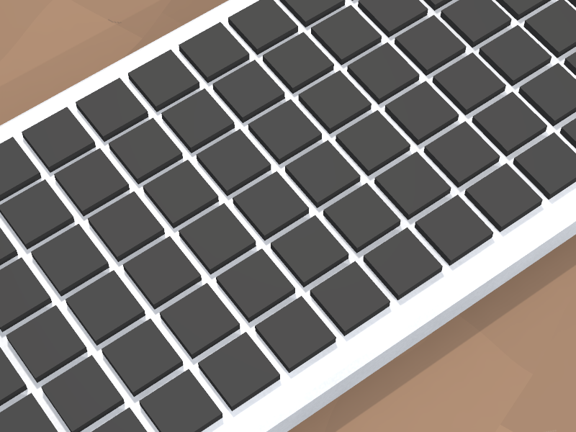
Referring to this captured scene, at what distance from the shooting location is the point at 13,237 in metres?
0.380

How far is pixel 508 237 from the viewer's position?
0.381 metres

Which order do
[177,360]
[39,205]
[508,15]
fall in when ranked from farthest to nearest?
[508,15], [39,205], [177,360]

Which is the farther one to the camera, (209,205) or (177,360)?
(209,205)

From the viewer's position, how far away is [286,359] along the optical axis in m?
0.357

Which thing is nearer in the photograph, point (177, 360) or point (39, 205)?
point (177, 360)

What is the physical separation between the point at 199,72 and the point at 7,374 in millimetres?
115

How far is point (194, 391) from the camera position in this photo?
35.2 cm

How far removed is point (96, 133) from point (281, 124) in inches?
2.22

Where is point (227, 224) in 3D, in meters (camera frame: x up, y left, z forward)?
(-0.002, 0.018, 0.379)

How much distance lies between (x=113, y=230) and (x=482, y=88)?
0.122 metres

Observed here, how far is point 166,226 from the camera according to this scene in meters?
0.383

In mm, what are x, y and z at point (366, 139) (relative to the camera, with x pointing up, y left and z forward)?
(23, -24, 395)

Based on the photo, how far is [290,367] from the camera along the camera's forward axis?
356 millimetres

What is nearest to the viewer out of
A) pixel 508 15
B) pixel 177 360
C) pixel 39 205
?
pixel 177 360

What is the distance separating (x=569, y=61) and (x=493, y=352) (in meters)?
0.098

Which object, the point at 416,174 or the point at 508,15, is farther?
the point at 508,15

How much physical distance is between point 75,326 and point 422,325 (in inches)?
3.82

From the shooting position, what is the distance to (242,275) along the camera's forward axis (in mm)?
371

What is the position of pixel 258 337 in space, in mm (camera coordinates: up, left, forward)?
(-34, 8, 364)

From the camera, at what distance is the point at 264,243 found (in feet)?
1.246

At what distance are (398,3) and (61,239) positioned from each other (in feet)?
0.439

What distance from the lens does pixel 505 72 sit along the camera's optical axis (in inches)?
16.09
